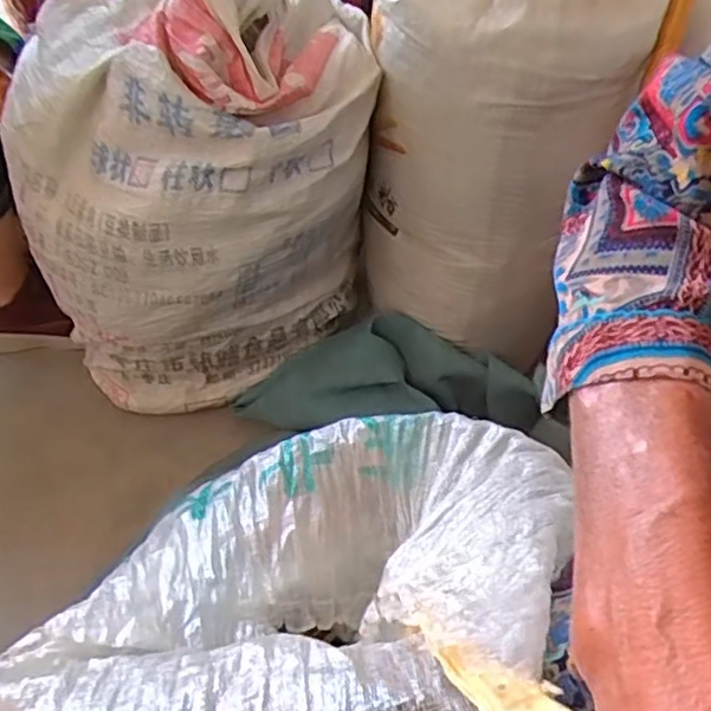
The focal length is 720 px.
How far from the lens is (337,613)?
54.4 centimetres

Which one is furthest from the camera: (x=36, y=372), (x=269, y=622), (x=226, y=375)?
(x=36, y=372)

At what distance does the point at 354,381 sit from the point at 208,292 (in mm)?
227

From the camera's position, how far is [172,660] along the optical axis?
355mm

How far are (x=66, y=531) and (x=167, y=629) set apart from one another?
504 mm

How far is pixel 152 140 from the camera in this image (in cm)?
68.9

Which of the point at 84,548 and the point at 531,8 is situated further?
the point at 84,548

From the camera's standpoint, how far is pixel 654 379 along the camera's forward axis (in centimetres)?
24.8

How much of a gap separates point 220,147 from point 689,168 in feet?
1.600

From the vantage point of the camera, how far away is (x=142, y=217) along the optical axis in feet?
2.299

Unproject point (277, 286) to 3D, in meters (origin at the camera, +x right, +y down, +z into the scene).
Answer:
(-0.094, -0.083, 0.864)

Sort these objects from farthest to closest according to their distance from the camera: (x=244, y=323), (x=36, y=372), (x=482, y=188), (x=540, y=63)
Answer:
(x=36, y=372), (x=244, y=323), (x=482, y=188), (x=540, y=63)

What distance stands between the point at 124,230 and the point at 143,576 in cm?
35.9

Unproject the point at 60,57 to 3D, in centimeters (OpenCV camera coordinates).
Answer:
(-31.8, -32.2, 77.6)

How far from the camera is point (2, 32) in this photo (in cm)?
118.3

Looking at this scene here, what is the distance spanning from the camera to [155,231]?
0.708 m

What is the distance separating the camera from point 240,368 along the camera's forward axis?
3.366 ft

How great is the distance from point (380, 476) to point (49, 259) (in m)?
0.471

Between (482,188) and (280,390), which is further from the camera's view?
(280,390)

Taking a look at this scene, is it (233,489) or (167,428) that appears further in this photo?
(167,428)

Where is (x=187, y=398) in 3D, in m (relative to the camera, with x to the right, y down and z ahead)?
(-0.240, 0.061, 1.030)

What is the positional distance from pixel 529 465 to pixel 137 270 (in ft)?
1.523

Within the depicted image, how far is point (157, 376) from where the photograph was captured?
989 mm
